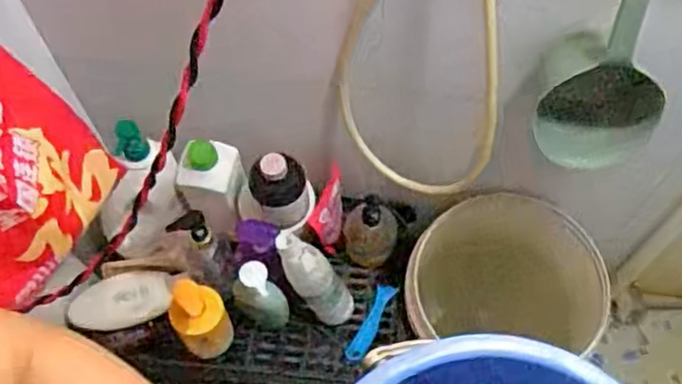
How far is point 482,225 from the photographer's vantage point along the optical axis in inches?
43.49

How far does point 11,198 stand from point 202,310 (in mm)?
361

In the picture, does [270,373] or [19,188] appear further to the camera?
[270,373]

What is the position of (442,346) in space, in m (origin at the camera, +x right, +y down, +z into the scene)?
(0.087, 0.132, 0.555)

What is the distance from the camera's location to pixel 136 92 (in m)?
0.93

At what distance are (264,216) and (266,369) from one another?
0.873 feet

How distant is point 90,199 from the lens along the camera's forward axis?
0.72 metres

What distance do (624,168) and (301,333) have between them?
57.7cm

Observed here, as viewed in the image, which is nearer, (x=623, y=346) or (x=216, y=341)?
(x=216, y=341)

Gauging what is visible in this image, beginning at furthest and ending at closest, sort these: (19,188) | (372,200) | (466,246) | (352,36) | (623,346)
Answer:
(623,346) > (466,246) > (372,200) > (352,36) > (19,188)

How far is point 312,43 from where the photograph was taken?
828mm

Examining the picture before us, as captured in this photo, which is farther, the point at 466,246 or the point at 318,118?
the point at 466,246

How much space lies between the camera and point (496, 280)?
3.774 feet

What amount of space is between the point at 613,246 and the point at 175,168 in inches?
30.15

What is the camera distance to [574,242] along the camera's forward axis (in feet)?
3.61

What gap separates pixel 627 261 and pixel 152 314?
84.7 centimetres

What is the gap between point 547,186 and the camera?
1.06 m

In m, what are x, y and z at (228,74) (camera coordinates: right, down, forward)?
(-0.146, -0.152, 0.882)

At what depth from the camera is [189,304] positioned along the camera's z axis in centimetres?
89.7

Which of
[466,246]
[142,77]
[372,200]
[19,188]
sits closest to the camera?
[19,188]

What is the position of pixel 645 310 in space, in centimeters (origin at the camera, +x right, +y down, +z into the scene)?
(64.7, 25.3, 136.5)

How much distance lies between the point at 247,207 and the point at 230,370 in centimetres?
28.3

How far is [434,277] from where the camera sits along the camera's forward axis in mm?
1152
